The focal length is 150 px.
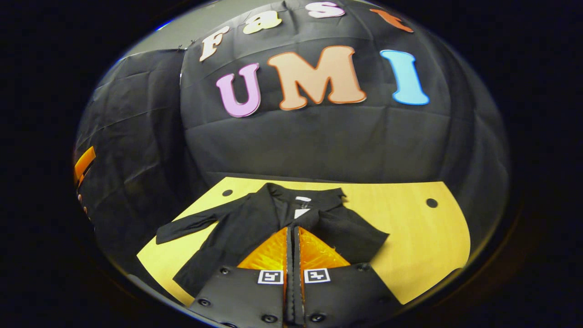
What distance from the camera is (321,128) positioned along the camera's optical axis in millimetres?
639

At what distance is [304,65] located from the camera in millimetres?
488

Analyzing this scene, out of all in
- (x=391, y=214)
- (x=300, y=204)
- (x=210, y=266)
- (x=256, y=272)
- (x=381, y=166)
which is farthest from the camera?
(x=381, y=166)

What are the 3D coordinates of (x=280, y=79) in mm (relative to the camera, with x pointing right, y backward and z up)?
(-32, -554, 519)

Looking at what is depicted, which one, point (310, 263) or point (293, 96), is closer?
point (310, 263)

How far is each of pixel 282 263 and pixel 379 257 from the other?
328 millimetres

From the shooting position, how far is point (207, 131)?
839mm

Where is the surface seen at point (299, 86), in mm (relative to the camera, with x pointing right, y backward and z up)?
(54, -556, 463)

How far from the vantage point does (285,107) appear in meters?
0.63

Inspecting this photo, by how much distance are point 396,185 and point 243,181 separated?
2.381 feet

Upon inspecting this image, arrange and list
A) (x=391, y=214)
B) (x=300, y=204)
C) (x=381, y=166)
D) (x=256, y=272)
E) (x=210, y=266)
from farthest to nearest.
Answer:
1. (x=381, y=166)
2. (x=300, y=204)
3. (x=391, y=214)
4. (x=210, y=266)
5. (x=256, y=272)

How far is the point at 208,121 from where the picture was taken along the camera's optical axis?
80.4 cm

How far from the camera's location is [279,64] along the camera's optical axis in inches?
19.96

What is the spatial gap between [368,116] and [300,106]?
31.0 cm

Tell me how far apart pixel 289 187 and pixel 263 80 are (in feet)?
1.95

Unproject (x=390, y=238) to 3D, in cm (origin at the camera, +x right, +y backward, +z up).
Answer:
(27.9, -30.6, -18.4)

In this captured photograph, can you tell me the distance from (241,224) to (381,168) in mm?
678

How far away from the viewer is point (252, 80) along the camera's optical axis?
1.912 feet

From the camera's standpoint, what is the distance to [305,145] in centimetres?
70.6

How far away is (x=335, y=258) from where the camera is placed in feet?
0.28

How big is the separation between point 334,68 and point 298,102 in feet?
0.83

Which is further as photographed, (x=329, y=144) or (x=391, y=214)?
(x=329, y=144)

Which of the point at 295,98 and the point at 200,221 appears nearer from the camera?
the point at 200,221
